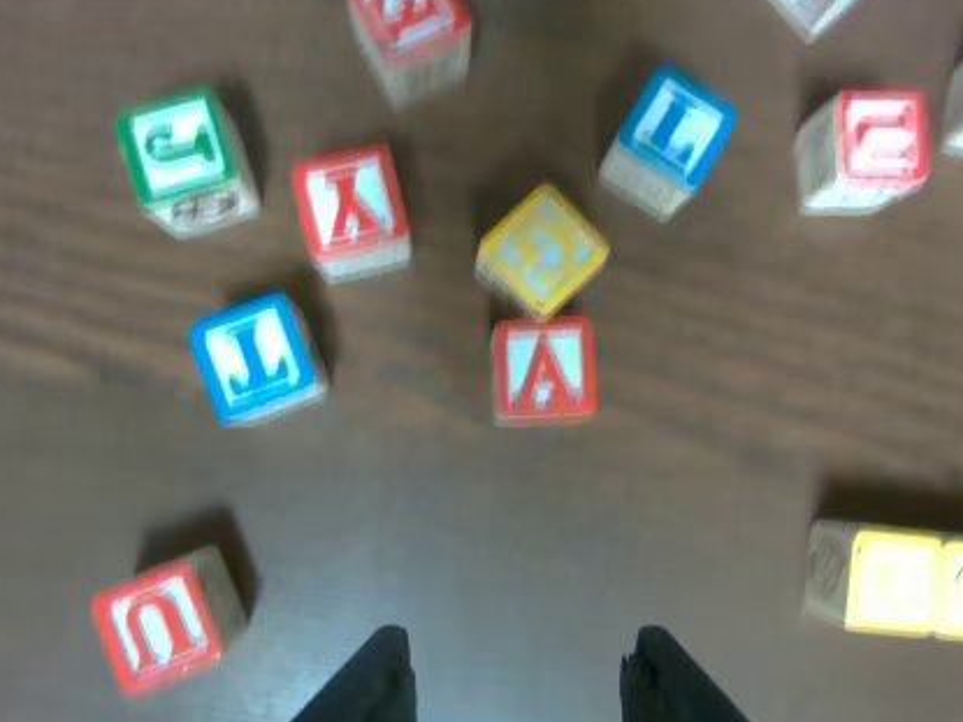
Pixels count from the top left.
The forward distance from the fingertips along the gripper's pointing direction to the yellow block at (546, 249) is 15.9 centimeters.
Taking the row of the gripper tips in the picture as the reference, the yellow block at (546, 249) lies above it.
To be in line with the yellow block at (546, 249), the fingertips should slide 1.1 centimeters to the right.
